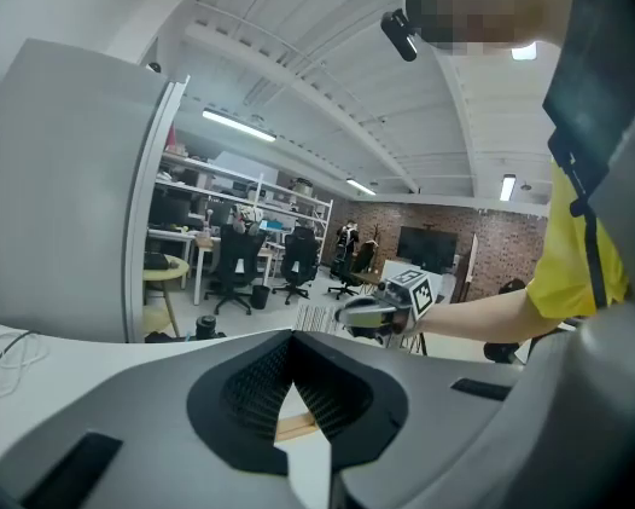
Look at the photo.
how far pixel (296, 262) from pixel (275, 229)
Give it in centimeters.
Approximately 99.9 cm
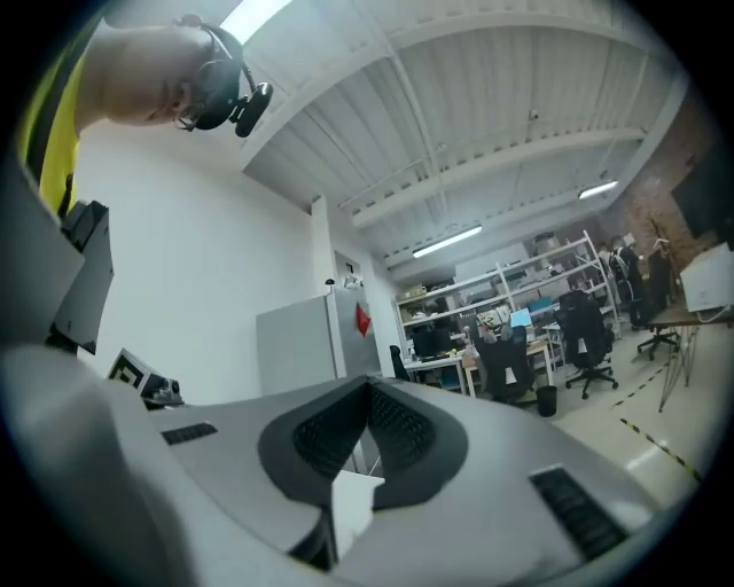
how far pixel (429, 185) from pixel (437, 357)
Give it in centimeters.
Approximately 246.1 cm
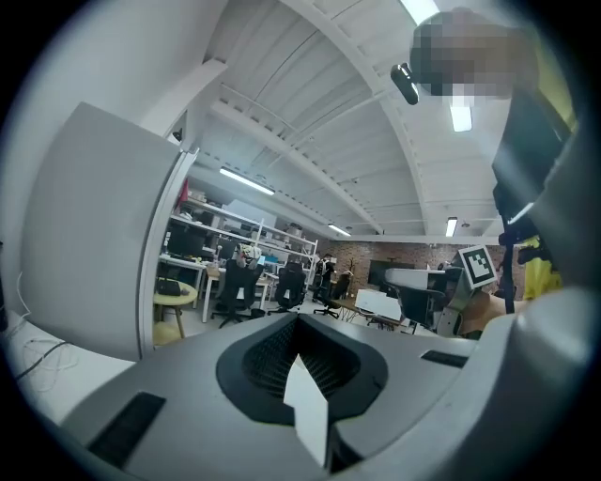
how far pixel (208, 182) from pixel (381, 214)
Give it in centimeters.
Approximately 449.8 cm
